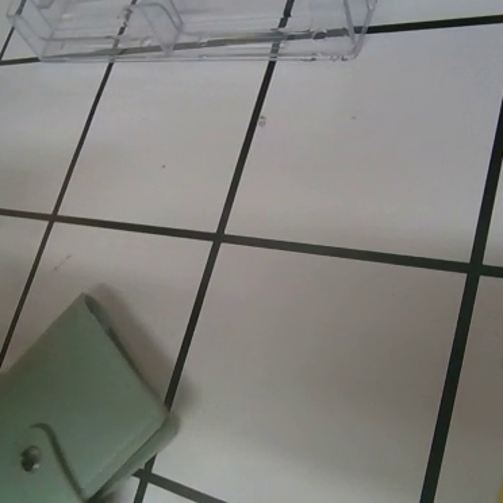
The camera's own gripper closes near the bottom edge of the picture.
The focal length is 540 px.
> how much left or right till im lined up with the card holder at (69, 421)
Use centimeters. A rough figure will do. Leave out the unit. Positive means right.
-6
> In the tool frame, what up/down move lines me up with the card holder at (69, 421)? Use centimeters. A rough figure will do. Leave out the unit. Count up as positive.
-6
